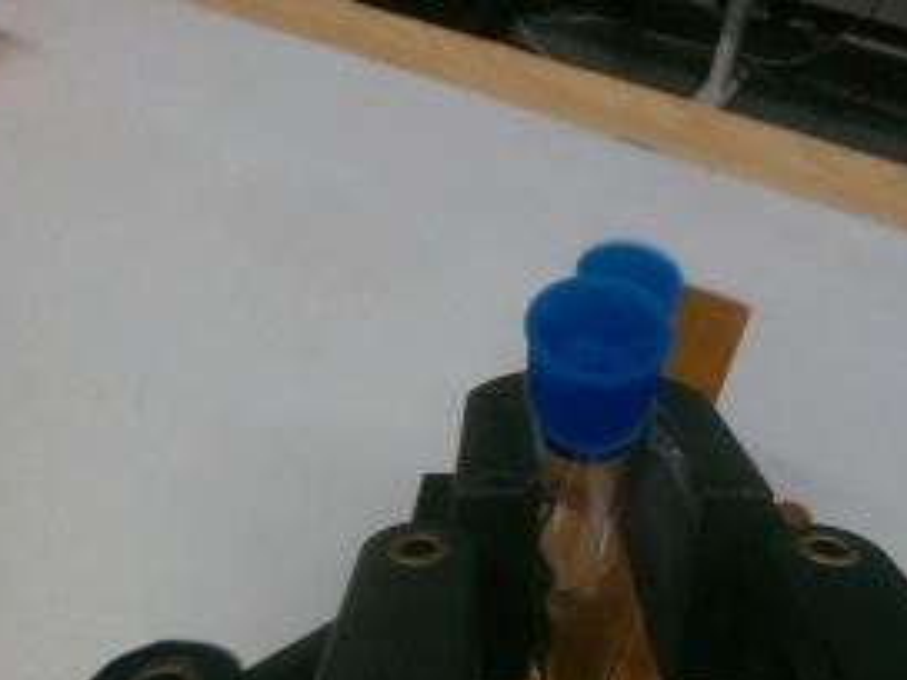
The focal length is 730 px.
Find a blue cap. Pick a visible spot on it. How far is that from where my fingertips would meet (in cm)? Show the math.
Where the fingertips would meet: at (566, 441), depth ≈ 11.2 cm
Blue cap: at (595, 321), depth ≈ 8.2 cm
Forward = object depth - fingertip depth = 8.2 - 11.2 = -3.0 cm
Right of the fingertips ≈ 0.1 cm
Down from the fingertips ≈ -1.5 cm
Straight-line distance = √(forward² + right² + down²) = √((-3.0)² + 0.1² + (-1.5)²) = 3.4 cm
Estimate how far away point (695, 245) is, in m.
0.317
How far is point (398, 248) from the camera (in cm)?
30.5
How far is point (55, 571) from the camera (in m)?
0.206
